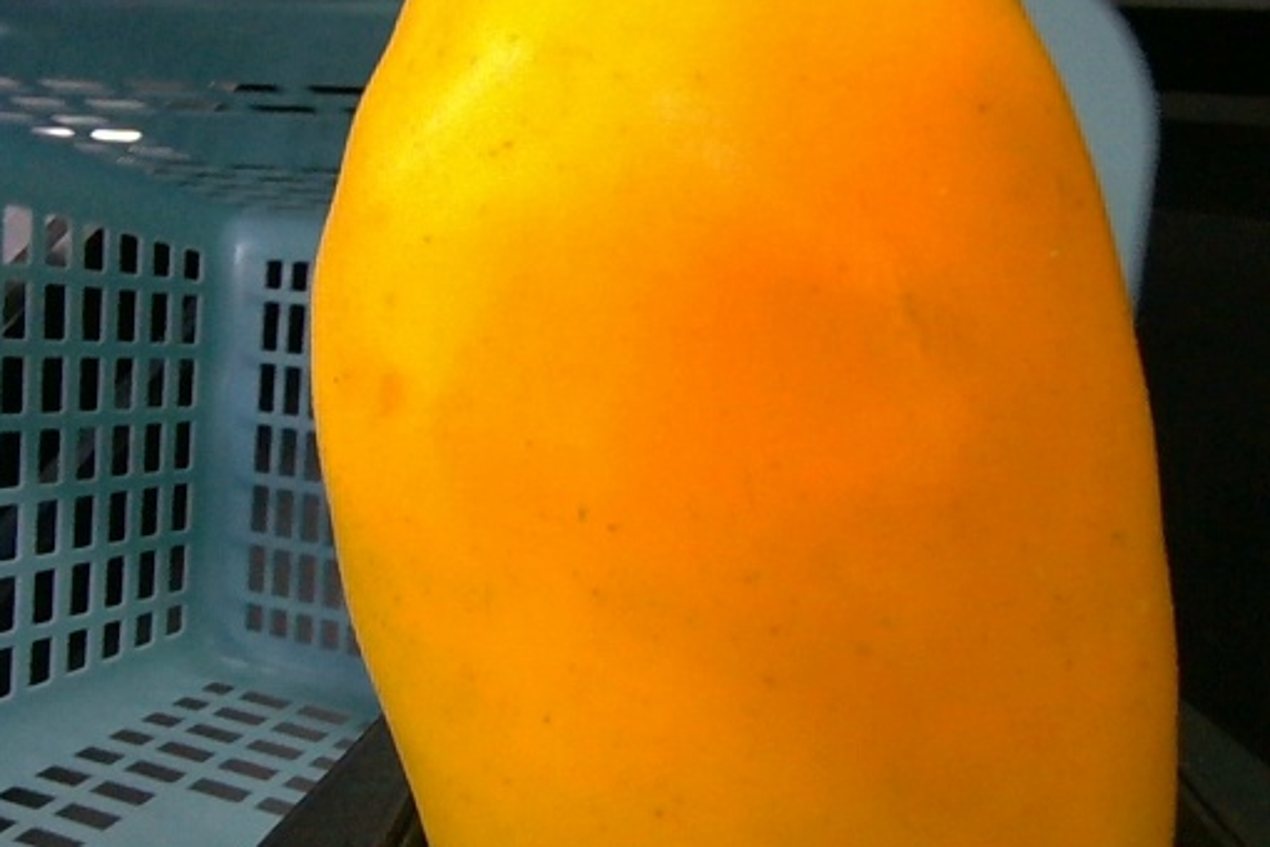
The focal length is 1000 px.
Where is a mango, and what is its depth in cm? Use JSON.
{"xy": [735, 434], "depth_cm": 5.9}
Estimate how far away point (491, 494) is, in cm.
6.1
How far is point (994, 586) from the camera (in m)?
0.06
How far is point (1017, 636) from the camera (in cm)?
6.1
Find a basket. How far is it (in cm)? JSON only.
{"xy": [120, 678], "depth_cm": 38.2}
